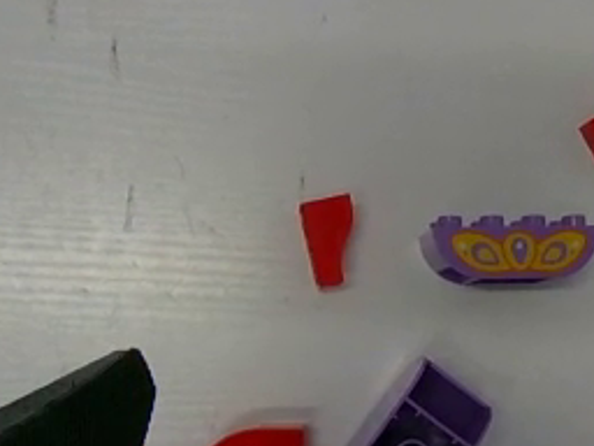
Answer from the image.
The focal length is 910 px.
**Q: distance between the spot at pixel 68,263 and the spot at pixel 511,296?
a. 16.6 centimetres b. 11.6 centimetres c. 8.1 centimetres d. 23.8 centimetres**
a. 16.6 centimetres

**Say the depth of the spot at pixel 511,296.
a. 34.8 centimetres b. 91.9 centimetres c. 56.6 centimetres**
a. 34.8 centimetres

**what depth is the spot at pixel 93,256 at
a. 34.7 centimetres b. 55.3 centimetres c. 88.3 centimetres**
a. 34.7 centimetres

